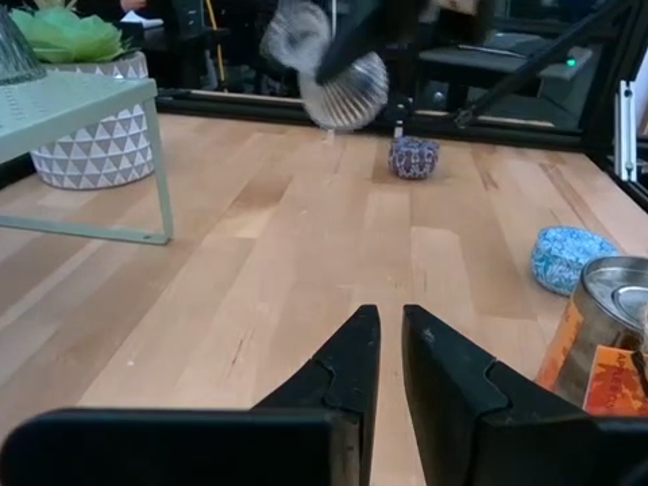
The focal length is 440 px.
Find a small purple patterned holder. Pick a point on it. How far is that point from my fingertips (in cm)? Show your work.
Where the fingertips would meet: pixel (387, 324), depth: about 11.0 cm
Small purple patterned holder: pixel (413, 157), depth: about 53.0 cm
Forward = object depth - fingertip depth = 53.0 - 11.0 = 42.0 cm
Right of the fingertips: about 7.1 cm
Down from the fingertips: about -12.9 cm
Straight-line distance = sqrt(forward^2 + right^2 + down^2) = sqrt(42.0^2 + 7.1^2 + (-12.9)^2) = 44.5 cm
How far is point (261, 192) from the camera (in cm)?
50.4
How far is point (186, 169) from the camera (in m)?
0.550
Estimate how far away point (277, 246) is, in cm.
40.4
